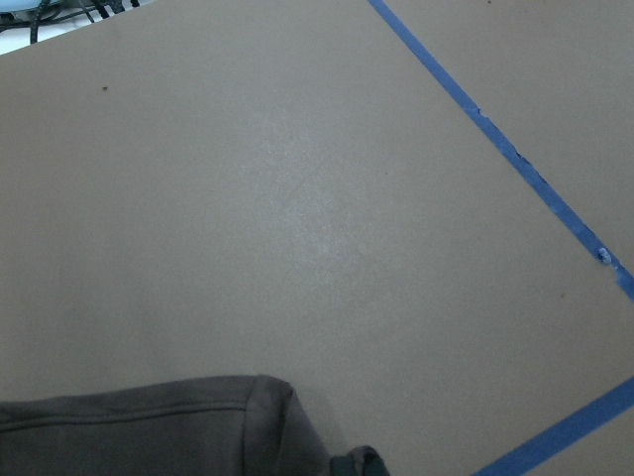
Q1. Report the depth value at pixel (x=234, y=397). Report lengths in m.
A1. Roughly 0.22 m

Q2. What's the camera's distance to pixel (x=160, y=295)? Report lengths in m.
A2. Roughly 0.25 m

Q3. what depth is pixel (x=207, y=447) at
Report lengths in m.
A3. Roughly 0.21 m

